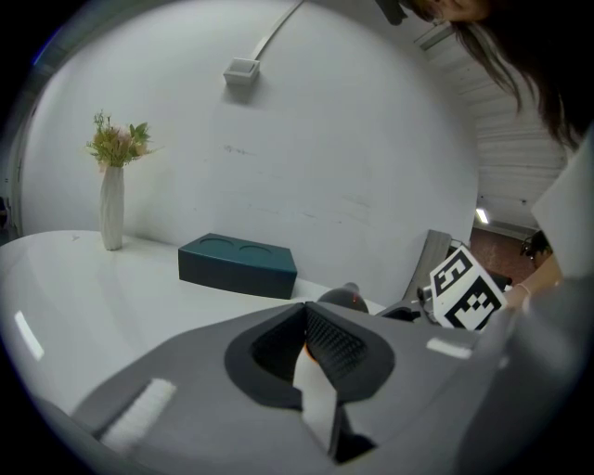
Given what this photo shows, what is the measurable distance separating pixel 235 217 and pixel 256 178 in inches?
5.04

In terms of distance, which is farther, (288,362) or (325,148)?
(325,148)

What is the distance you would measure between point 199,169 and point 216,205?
0.394 feet

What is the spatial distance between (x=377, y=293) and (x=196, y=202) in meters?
0.797

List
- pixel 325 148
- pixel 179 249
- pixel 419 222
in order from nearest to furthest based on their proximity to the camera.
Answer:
pixel 179 249 < pixel 325 148 < pixel 419 222

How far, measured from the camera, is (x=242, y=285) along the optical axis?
258 mm

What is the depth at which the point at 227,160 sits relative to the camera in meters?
0.343

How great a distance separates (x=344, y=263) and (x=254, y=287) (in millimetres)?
350

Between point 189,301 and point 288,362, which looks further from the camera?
point 189,301

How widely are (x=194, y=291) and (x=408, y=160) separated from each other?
0.827 metres

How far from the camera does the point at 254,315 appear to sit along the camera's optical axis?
0.253 feet

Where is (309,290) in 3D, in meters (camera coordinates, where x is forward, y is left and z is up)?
(0.342, -0.030, -0.141)

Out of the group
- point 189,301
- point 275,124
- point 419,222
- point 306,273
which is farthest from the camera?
point 419,222

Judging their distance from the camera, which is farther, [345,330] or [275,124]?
[275,124]

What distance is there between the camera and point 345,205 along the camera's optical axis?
44.7 centimetres

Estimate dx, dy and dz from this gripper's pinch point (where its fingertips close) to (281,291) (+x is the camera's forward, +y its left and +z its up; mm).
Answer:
(168, 41, -63)

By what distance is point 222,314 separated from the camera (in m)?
0.192

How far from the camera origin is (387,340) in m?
0.048

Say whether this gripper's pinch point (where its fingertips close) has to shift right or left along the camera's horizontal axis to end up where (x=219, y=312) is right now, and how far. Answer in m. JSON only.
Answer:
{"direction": "left", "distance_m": 0.136}

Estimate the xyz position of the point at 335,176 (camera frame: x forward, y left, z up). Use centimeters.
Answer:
(41.8, -12.0, 18.9)

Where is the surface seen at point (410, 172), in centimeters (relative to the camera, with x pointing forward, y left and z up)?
(47.4, -48.5, 27.5)

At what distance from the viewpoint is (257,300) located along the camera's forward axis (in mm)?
258

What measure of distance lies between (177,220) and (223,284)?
0.903 feet

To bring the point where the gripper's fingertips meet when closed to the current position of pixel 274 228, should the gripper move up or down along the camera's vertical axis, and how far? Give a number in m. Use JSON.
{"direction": "up", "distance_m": 0.075}

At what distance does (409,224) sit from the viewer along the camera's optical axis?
1.745 feet

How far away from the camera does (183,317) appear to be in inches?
6.10

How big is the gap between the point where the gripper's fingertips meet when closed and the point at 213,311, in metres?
0.181
